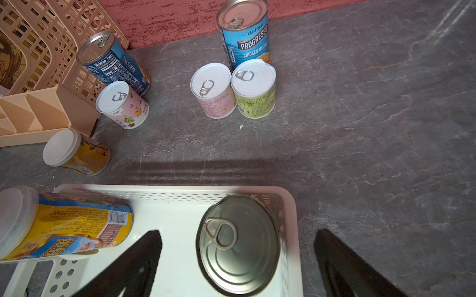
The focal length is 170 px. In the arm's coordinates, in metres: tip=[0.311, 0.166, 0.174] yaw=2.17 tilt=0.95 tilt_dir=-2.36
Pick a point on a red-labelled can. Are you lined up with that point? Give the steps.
Red-labelled can: at (238, 246)
Where the gripper would land if lowered vertically: (251, 238)
Gap right in the picture ≈ -0.011 m
Gap up in the picture ≈ -0.006 m
Picture right, in the arm's axes = (cos(yaw), sin(yaw)) = (cos(2.17), sin(2.17)) = (-0.564, 0.826)
Picture up, in the arm's axes = (-sin(yaw), cos(yaw)) = (-0.826, -0.564)
Move = gap right × picture right + gap up × picture up = -0.011 × (-0.564, 0.826) + (-0.006) × (-0.826, -0.564) = (0.011, -0.006) m
New position = tip + move = (0.311, 0.166) + (0.011, -0.006) = (0.322, 0.160) m
Distance to move = √(0.011² + (-0.006)²) = 0.013 m
Lined up (within 0.02 m)? 0.013 < 0.02, so yes
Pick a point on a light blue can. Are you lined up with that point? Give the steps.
Light blue can: at (245, 38)
Where the gripper would land if lowered vertically: (251, 238)
Gap right in the picture ≈ -0.001 m
Gap up in the picture ≈ 0.266 m
Picture right, in the arm's axes = (cos(yaw), sin(yaw)) = (cos(2.17), sin(2.17)) = (-0.564, 0.826)
Picture up, in the arm's axes = (-sin(yaw), cos(yaw)) = (-0.826, -0.564)
Move = gap right × picture right + gap up × picture up = -0.001 × (-0.564, 0.826) + 0.266 × (-0.826, -0.564) = (-0.219, -0.151) m
New position = tip + move = (0.311, 0.166) + (-0.219, -0.151) = (0.092, 0.015) m
Distance to move = √((-0.219)² + (-0.151)²) = 0.266 m
Lined up (within 0.02 m)? 0.266 ≥ 0.02, so no
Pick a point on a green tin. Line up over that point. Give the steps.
Green tin: at (254, 89)
Where the gripper would land if lowered vertically: (251, 238)
Gap right in the picture ≈ 0.005 m
Gap up in the picture ≈ 0.197 m
Picture right, in the arm's axes = (cos(yaw), sin(yaw)) = (cos(2.17), sin(2.17)) = (-0.564, 0.826)
Picture up, in the arm's axes = (-sin(yaw), cos(yaw)) = (-0.826, -0.564)
Move = gap right × picture right + gap up × picture up = 0.005 × (-0.564, 0.826) + 0.197 × (-0.826, -0.564) = (-0.166, -0.107) m
New position = tip + move = (0.311, 0.166) + (-0.166, -0.107) = (0.145, 0.059) m
Distance to move = √((-0.166)² + (-0.107)²) = 0.197 m
Lined up to begin with (within 0.02 m)? 0.197 ≥ 0.02, so no
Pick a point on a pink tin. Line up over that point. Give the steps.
Pink tin: at (213, 90)
Where the gripper would land if lowered vertically: (251, 238)
Gap right in the picture ≈ -0.065 m
Gap up in the picture ≈ 0.210 m
Picture right, in the arm's axes = (cos(yaw), sin(yaw)) = (cos(2.17), sin(2.17)) = (-0.564, 0.826)
Picture up, in the arm's axes = (-sin(yaw), cos(yaw)) = (-0.826, -0.564)
Move = gap right × picture right + gap up × picture up = -0.065 × (-0.564, 0.826) + 0.210 × (-0.826, -0.564) = (-0.137, -0.172) m
New position = tip + move = (0.311, 0.166) + (-0.137, -0.172) = (0.174, -0.006) m
Distance to move = √((-0.137)² + (-0.172)²) = 0.220 m
Lined up to begin with (within 0.02 m)? 0.220 ≥ 0.02, so no
